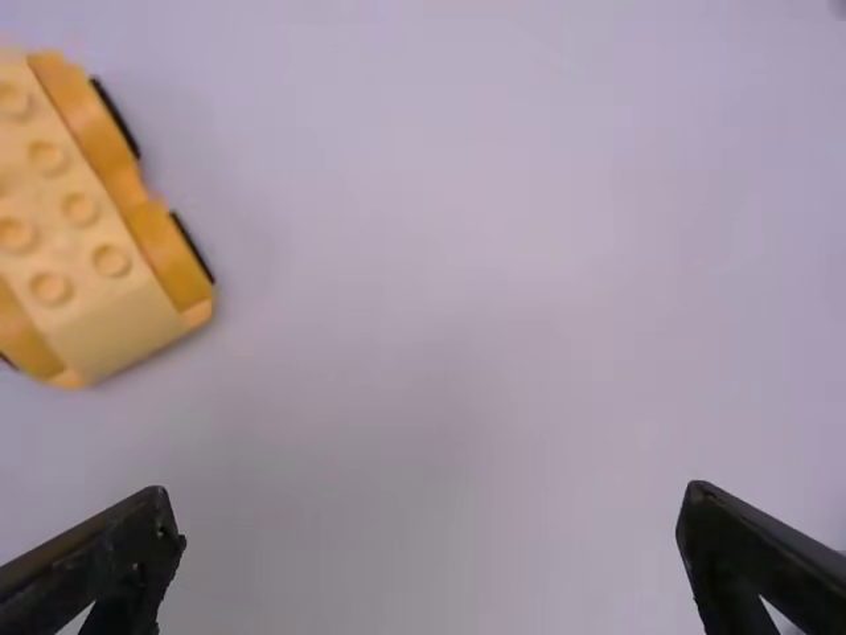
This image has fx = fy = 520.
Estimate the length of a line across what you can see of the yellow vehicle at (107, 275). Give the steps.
Actual span ≈ 8.5 cm
Endpoints: (107, 95), (107, 376)
Span in pixels = 376 − 95 = 281 px
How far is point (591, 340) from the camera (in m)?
0.234
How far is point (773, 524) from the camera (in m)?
0.074
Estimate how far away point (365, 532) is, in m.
0.193
